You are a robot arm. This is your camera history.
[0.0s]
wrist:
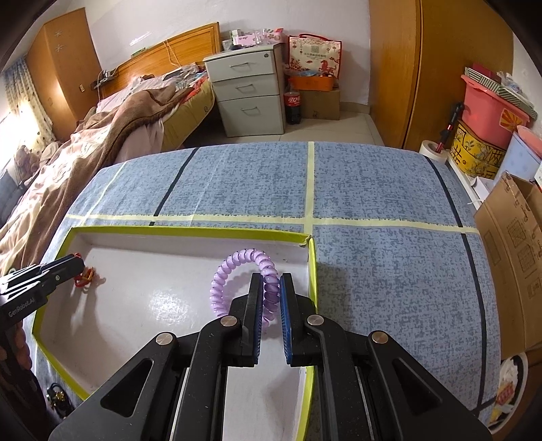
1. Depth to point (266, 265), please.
127mm
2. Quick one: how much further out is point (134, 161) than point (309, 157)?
72mm
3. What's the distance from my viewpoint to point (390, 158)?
202mm
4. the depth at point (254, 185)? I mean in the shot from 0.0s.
200mm
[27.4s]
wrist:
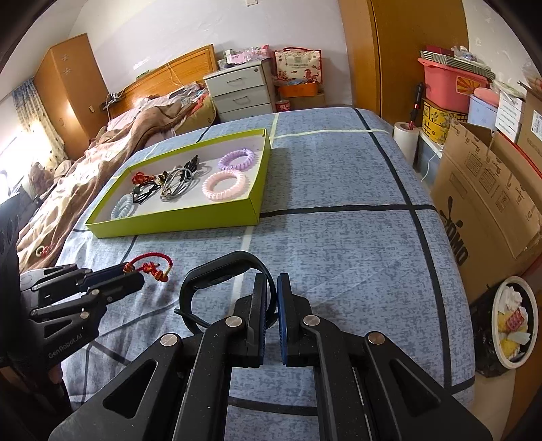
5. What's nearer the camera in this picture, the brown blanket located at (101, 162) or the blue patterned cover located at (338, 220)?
the blue patterned cover
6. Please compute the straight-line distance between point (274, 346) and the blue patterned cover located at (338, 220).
115mm
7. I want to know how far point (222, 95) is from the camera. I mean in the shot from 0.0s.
1025mm
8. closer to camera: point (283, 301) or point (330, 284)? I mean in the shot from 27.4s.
point (283, 301)
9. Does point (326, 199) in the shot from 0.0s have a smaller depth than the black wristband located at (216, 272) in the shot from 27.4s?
nope
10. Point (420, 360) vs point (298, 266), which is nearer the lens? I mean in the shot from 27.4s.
point (420, 360)
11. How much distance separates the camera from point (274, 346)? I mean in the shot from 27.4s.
121mm
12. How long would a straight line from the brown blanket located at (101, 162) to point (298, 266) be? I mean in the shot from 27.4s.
988mm
